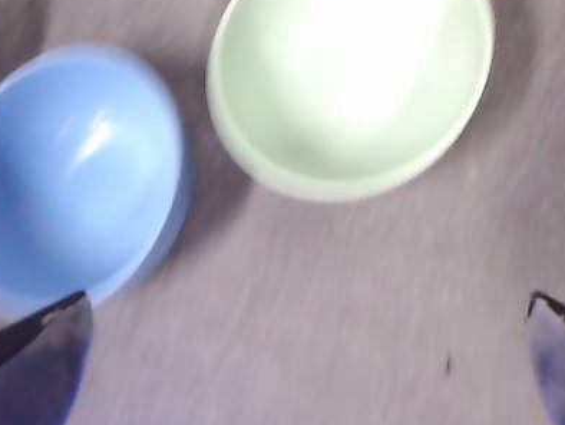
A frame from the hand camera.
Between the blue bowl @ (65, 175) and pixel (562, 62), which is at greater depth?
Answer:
The blue bowl @ (65, 175)
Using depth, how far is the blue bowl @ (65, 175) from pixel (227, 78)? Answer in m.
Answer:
0.125 metres
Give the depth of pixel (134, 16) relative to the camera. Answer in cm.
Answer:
41.0 centimetres
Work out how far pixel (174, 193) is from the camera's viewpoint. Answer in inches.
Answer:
12.7 inches
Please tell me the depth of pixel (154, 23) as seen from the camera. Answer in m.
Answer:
0.404 metres
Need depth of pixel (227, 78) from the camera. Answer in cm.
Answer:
34.0 centimetres
